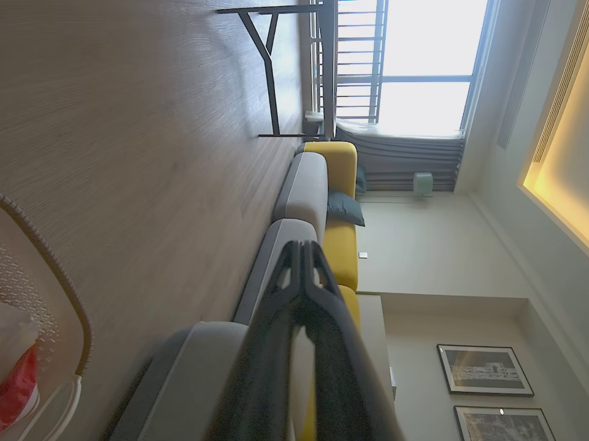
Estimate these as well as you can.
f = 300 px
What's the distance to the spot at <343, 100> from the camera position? 3.577 meters
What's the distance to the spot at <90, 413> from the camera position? 0.611 meters
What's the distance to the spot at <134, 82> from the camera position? 0.725 meters
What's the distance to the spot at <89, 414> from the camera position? 0.608 meters
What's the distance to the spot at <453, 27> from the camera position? 2.963 meters
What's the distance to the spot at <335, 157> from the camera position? 2.930 meters
